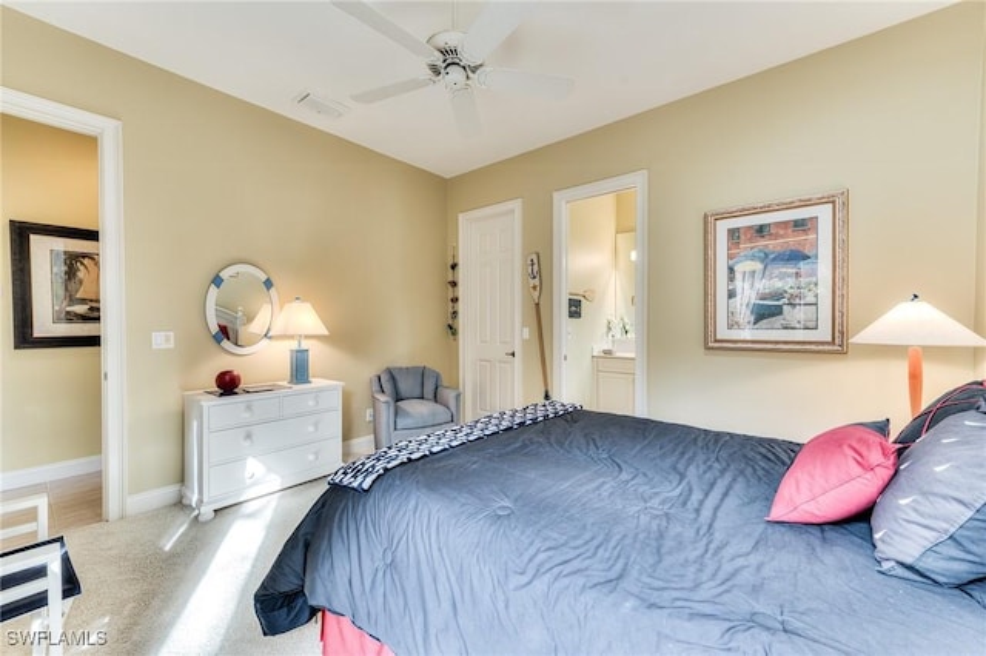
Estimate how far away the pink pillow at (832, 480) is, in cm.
112.5
